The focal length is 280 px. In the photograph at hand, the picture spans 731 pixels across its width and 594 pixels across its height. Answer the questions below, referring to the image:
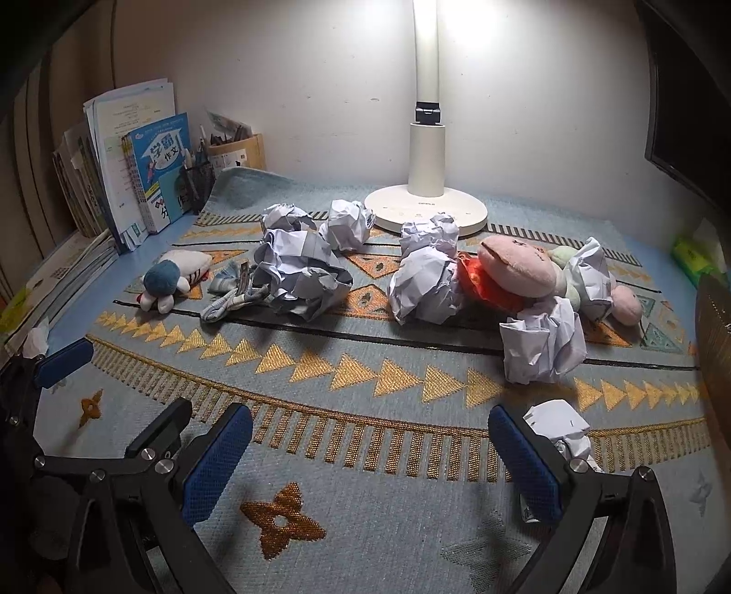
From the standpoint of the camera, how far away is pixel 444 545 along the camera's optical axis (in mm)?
94

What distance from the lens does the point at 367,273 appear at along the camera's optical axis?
24.2cm

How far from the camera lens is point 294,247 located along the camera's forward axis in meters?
0.185

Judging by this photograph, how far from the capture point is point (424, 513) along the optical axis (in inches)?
4.21

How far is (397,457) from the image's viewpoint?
12.9cm

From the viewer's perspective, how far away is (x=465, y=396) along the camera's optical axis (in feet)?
0.497

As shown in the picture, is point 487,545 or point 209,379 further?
point 209,379

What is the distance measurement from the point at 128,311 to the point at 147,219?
255 mm

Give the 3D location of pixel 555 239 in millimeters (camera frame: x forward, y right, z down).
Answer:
(288, 236, -108)

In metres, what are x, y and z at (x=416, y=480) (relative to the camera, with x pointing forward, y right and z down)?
(0.119, 0.023, 0.075)

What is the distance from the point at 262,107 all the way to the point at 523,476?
0.534 m

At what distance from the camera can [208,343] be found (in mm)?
189

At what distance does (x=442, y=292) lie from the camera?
164 millimetres

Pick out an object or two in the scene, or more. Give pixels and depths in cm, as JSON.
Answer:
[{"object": "patterned mat", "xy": [365, 379], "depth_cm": 16.4}]

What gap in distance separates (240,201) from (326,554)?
0.453 m

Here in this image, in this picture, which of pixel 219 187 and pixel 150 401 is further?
pixel 219 187

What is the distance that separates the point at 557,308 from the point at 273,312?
0.195m

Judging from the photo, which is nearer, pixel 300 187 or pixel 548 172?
pixel 548 172
